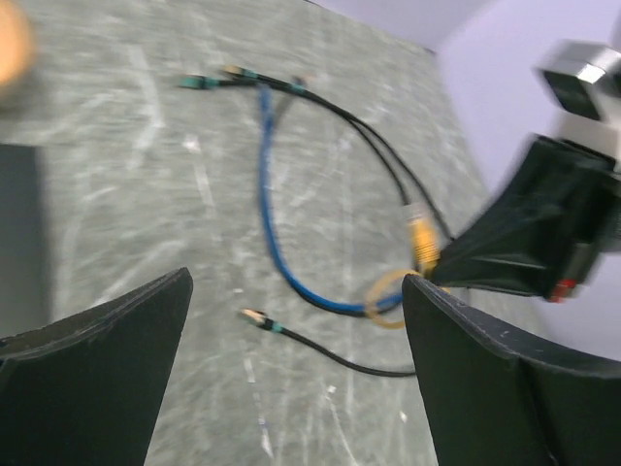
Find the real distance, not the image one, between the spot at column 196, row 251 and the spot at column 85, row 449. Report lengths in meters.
roughly 0.285 m
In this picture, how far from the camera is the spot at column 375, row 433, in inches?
roughly 15.9 in
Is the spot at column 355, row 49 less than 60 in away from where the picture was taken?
yes
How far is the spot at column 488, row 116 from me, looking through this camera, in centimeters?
roughly 78.8 cm
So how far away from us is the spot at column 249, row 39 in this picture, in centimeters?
roughly 50.8 cm
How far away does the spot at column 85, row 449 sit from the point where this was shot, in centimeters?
roughly 8.3 cm
